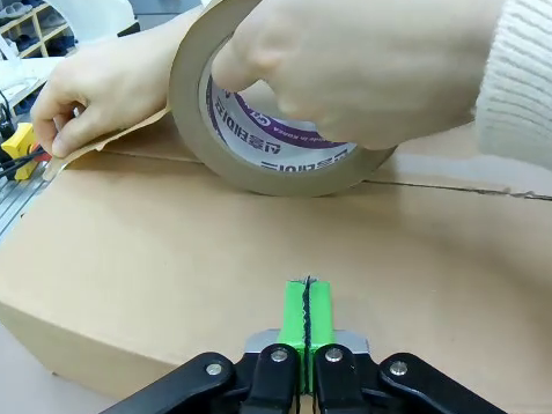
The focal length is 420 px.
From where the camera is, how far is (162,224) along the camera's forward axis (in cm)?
20.3

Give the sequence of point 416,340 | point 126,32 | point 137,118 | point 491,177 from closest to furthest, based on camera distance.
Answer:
point 416,340, point 491,177, point 137,118, point 126,32

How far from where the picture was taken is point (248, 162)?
0.216m

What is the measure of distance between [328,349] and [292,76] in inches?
3.62

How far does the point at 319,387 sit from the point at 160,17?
3971mm

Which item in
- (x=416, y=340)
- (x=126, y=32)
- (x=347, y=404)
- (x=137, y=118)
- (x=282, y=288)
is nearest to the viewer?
(x=347, y=404)

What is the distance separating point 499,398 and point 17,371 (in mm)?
307

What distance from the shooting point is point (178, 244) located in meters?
0.192

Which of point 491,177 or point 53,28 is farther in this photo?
point 53,28

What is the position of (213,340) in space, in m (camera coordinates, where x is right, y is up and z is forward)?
(-0.024, -0.052, 0.156)

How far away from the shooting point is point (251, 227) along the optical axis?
0.645ft

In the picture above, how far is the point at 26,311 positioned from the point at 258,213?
0.424 ft

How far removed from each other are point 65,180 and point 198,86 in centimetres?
11.4

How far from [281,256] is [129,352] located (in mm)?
78

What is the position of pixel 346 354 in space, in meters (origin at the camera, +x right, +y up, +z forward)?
(0.018, -0.038, 0.103)

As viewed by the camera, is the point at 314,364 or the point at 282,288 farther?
the point at 282,288

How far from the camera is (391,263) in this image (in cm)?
17.5

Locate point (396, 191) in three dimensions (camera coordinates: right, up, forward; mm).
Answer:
(63, 8, 214)

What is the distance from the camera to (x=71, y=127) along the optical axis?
0.807 feet

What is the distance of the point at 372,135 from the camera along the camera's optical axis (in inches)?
6.16

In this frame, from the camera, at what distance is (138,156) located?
0.255m

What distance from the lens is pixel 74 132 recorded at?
0.805 feet

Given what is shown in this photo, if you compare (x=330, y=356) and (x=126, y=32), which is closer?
(x=330, y=356)
